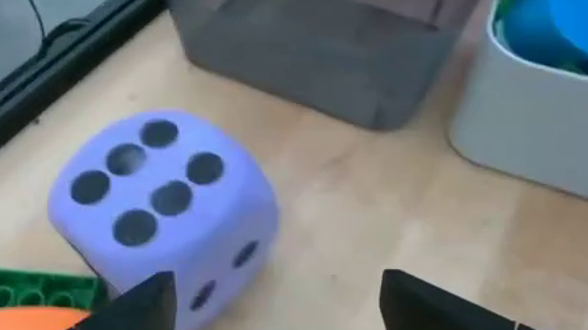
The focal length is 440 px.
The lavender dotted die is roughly 0.102 metres across.
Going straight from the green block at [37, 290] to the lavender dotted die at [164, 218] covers 0.085 metres.
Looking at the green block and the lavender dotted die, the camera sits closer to the lavender dotted die.
